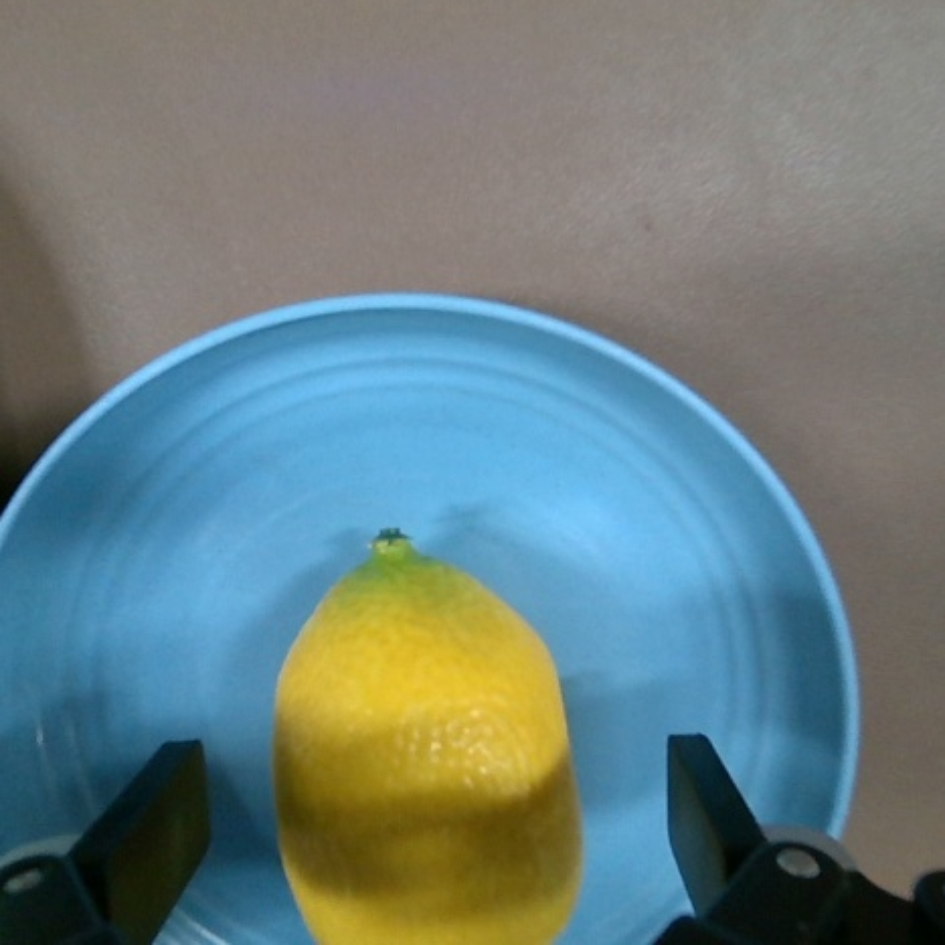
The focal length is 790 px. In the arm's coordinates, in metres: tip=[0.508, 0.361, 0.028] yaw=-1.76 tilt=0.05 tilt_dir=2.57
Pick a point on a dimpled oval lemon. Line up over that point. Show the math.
Dimpled oval lemon: at (423, 761)
Where the gripper would land: (439, 747)
Offset right in the picture ≈ 0.000 m
Offset up in the picture ≈ 0.014 m
Picture right, in the arm's axes = (cos(yaw), sin(yaw)) = (cos(-1.76), sin(-1.76)) = (-0.188, -0.982)
Picture up, in the arm's axes = (-sin(yaw), cos(yaw)) = (0.982, -0.188)
Move = offset right × picture right + offset up × picture up = 0.000 × (-0.188, -0.982) + 0.014 × (0.982, -0.188) = (0.014, -0.003) m
Goal = tip + move = (0.508, 0.361) + (0.014, -0.003) = (0.522, 0.358) m
Length of the move = √(0.014² + (-0.003)²) = 0.014 m
Lined up before the move (within 0.02 m)? 0.014 < 0.02, so yes
